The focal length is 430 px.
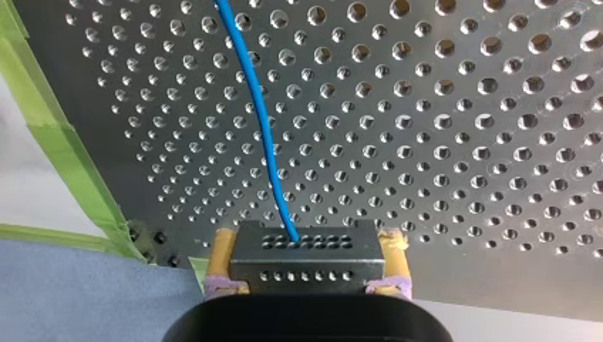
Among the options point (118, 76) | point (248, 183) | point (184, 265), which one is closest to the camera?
point (118, 76)

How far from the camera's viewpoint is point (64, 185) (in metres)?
0.368

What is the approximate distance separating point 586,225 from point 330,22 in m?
0.183

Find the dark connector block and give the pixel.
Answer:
(302,258)

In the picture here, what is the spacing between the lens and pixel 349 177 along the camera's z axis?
270 mm

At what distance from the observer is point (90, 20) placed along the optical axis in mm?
248

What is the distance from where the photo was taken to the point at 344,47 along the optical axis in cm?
21.6

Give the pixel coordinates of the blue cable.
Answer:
[259,107]

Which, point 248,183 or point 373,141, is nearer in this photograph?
point 373,141

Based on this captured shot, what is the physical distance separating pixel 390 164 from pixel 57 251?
1.277ft

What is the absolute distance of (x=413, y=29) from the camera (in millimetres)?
201

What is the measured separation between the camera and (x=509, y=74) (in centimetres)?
20.2

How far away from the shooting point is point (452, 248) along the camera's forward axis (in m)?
0.284

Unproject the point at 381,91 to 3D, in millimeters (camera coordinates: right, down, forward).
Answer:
(41, -48, 226)

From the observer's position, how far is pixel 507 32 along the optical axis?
191 mm

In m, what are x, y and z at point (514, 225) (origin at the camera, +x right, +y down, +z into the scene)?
(0.127, 0.026, 0.258)

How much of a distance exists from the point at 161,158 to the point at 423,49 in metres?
0.195

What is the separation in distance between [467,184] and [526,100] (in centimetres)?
5.9

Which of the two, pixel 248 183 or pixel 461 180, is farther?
pixel 248 183
